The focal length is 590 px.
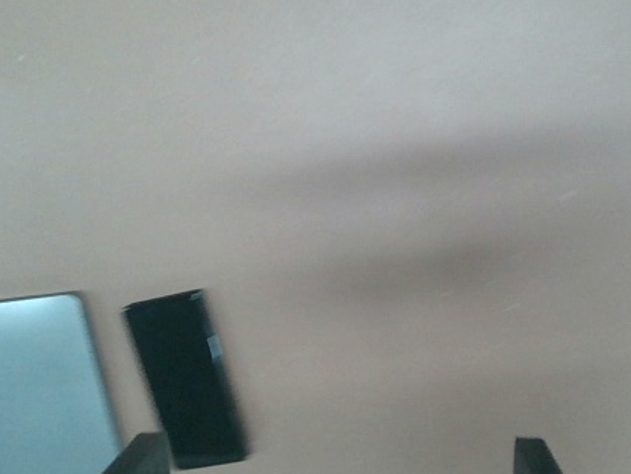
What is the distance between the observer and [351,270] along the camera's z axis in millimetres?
482

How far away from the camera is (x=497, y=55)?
425mm

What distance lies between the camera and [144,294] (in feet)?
1.702

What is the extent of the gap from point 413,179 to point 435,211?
3.1 centimetres

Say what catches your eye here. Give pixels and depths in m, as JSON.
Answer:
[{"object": "slim black rectangular phone", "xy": [186, 377], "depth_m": 0.523}]

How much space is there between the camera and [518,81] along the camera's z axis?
1.400 feet

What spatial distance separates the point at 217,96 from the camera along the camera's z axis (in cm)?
47.0

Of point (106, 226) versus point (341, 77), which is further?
point (106, 226)

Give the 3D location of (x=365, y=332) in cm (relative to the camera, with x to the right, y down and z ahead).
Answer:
(4.3, 8.0, 49.2)

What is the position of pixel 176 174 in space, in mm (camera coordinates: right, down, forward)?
(-111, -50, 490)

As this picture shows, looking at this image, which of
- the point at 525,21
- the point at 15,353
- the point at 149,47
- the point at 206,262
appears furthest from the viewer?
the point at 15,353

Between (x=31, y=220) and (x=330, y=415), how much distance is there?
0.995ft

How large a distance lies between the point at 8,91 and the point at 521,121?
0.408 m

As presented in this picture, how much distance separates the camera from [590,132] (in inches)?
16.73

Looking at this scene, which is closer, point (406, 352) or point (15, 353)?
point (406, 352)

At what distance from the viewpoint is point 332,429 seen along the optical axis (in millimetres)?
517

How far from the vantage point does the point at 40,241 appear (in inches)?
20.64

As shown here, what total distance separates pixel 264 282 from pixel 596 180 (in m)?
0.280
